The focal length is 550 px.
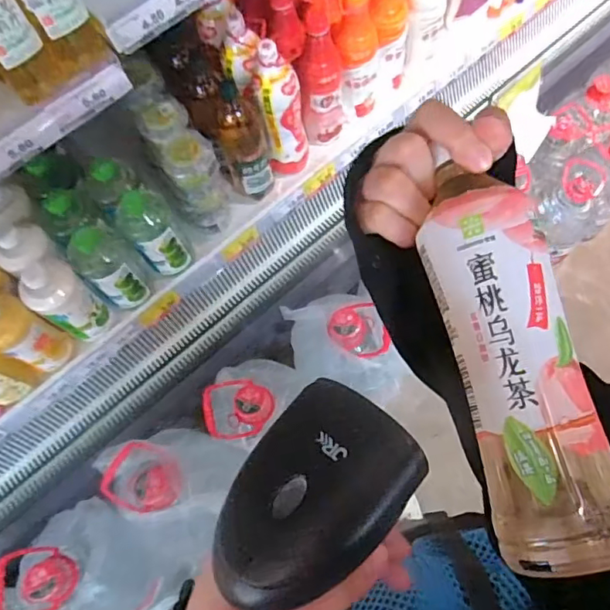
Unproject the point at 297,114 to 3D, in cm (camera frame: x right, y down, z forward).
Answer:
(-1.3, -37.0, 108.6)

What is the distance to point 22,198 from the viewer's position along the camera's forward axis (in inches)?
42.68

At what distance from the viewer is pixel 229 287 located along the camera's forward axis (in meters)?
1.22

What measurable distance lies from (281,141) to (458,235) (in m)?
0.93

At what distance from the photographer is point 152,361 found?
3.885 feet

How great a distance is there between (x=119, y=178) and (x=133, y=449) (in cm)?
51.5

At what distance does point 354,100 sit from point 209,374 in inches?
27.28

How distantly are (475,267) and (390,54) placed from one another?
1.08 metres

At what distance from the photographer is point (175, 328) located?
1188 millimetres

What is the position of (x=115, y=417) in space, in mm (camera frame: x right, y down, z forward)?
(-406, 245, 1191)

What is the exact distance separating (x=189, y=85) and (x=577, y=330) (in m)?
1.24

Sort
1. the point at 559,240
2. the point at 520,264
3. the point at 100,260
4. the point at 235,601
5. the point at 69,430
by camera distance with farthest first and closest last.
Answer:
1. the point at 559,240
2. the point at 69,430
3. the point at 100,260
4. the point at 520,264
5. the point at 235,601

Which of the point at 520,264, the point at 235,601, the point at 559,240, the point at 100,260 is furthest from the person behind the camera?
the point at 559,240

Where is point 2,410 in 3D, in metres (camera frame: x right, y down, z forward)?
(-0.582, 0.207, 1.082)

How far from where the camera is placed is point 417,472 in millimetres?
208

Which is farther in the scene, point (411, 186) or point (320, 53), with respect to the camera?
point (320, 53)

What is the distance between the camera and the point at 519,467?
0.23m

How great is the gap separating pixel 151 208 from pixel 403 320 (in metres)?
0.88

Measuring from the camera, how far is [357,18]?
1065 mm

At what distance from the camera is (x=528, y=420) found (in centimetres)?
23.1

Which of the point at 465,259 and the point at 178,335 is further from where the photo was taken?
the point at 178,335

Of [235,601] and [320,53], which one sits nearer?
[235,601]

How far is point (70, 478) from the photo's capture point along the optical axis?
116.5 cm
